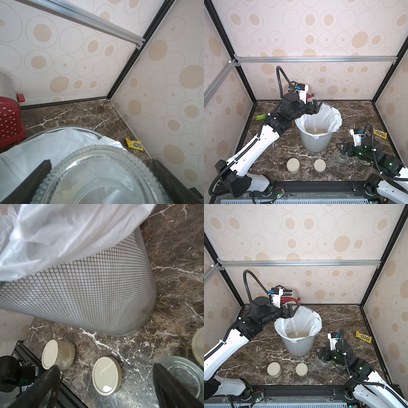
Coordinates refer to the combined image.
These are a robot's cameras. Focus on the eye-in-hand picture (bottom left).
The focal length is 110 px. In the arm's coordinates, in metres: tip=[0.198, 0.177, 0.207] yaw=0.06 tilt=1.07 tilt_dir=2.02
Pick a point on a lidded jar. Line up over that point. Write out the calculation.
Lidded jar: pixel (58, 354)
Going straight down, the gripper lands at: (159, 370)
Gap right in the picture ≈ -0.252 m
Gap up in the picture ≈ 0.036 m
Picture right, in the arm's axes = (cos(yaw), sin(yaw)) = (cos(0.06), sin(0.06)) = (0.998, 0.060)
Picture up, in the arm's axes = (-sin(yaw), cos(yaw)) = (-0.060, 0.998)
Move = gap right · picture right + gap up · picture up = -0.252 · (0.998, 0.060) + 0.036 · (-0.060, 0.998) = (-0.254, 0.021) m
New position = tip + move = (0.198, 0.177) + (-0.254, 0.021) = (-0.056, 0.198) m
Distance to move = √((-0.254)² + 0.021²) = 0.255 m
Lined up before the move (within 0.02 m)? 0.255 ≥ 0.02, so no
